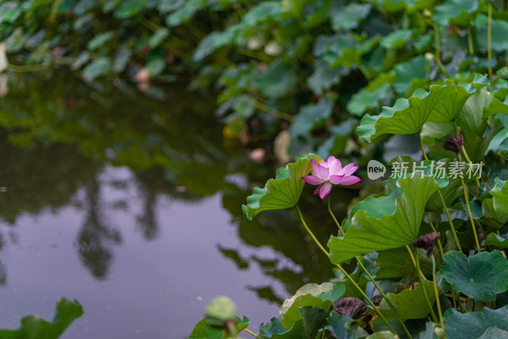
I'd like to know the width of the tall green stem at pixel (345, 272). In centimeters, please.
0.9 cm
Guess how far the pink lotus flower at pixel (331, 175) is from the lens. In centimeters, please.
241.4 cm
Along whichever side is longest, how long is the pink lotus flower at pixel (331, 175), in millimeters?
177 mm
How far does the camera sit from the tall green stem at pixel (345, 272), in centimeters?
239.8 cm
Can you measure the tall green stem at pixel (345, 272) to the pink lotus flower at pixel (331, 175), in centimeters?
31.2 cm
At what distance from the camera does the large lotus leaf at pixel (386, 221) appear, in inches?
86.8 in
